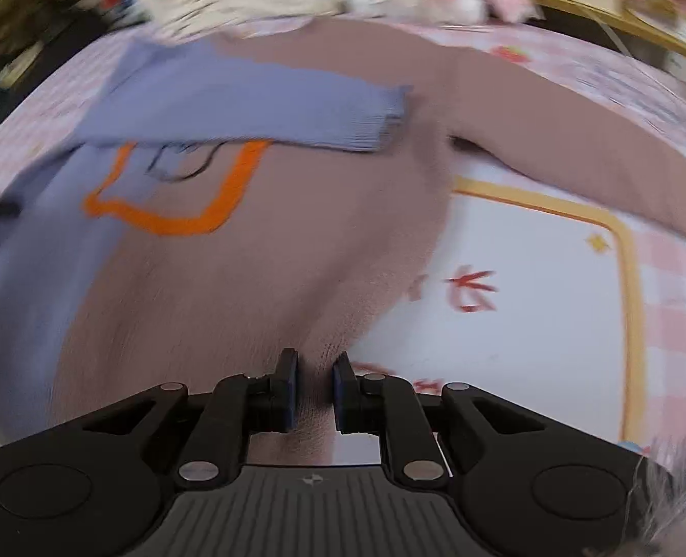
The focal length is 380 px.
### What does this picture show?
A black two-fingered gripper is at a brownish-pink garment with blue and orange parts, lying on a surface with a pink checked covering.

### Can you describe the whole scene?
A brownish-pink garment with a blue section and an orange strip is spread over a pink checked covering and a white panel with a yellow border and red markings. A black gripper reaches in from the bottom, with a fold of the cloth between its fingers. Some blurry items sit along the top edge.

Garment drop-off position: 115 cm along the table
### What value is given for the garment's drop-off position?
The drop-off position is given as 115 cm along the table.

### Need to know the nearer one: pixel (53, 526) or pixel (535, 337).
pixel (53, 526)

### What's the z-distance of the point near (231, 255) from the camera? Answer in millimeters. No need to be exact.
approximately 177 mm

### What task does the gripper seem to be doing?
It seems to be handling a garment, perhaps to fold or straighten it.

